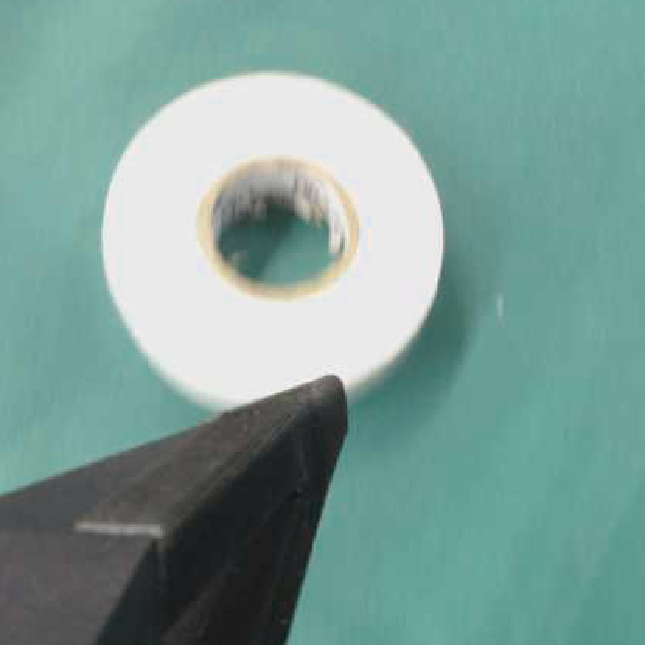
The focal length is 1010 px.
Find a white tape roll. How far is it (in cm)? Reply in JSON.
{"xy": [296, 142], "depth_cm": 23.6}
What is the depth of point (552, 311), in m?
0.256
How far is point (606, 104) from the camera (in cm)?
27.5
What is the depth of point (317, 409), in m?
0.138
